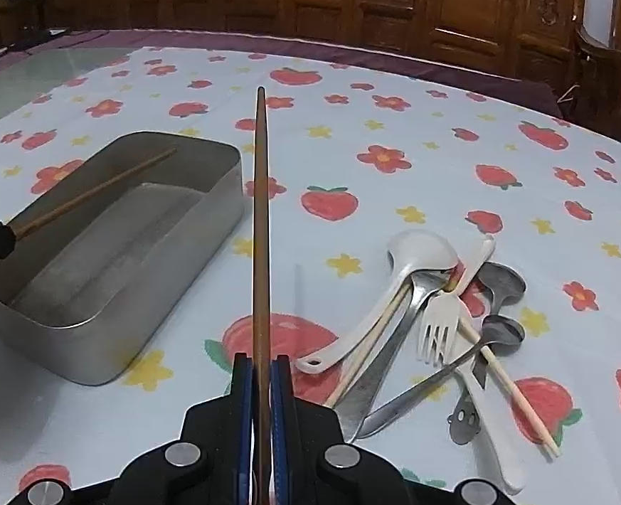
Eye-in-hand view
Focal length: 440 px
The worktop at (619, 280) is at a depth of 32.8 centimetres.
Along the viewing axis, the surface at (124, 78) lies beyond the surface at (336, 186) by 24.2 centimetres.
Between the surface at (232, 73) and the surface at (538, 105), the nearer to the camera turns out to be the surface at (232, 73).
